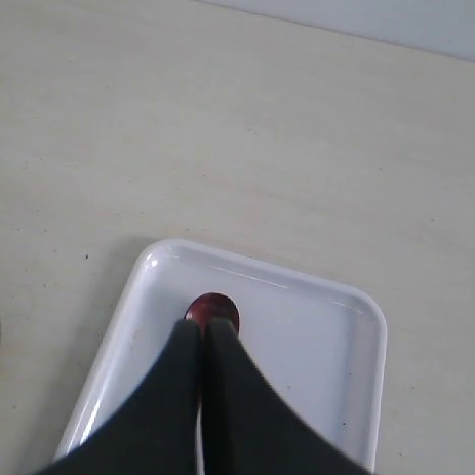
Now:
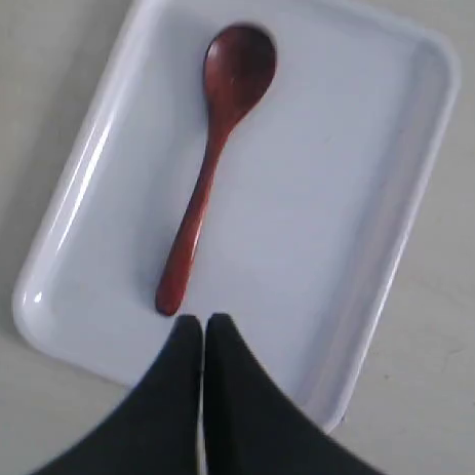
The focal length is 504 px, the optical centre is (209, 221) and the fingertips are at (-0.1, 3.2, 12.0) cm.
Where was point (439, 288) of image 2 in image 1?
out of view
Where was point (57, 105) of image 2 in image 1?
[63, 372]
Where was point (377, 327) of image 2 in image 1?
out of view
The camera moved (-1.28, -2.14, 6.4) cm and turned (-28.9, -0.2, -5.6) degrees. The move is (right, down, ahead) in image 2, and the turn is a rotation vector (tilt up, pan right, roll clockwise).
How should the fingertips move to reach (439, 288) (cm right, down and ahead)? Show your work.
Same point in image 1: out of view, so can't triangulate
Estimated depth ≈ 30.8 cm
Right of the camera ≈ 13.9 cm
Down from the camera ≈ 4.1 cm
From the fingertips = (right, down, depth) − fingertips = (13.9, 4.1, 30.8) − (-0.1, 3.2, 12.0) = (14.0, 0.9, 18.8) cm
Between the fingers? no
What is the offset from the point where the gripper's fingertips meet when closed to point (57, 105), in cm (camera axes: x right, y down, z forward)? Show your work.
Same point in image 1: (63, 372)
Lens distortion: small, but the shift is too small to rely on once the turn is undone
Estimated depth ≈ 30.3 cm
Right of the camera ≈ -9.0 cm
Down from the camera ≈ -6.9 cm
From the fingertips = (right, down, depth) − fingertips = (-9.0, -6.9, 30.3) − (-0.1, 3.2, 12.0) = (-8.9, -10.1, 18.3) cm
Between the fingers? no
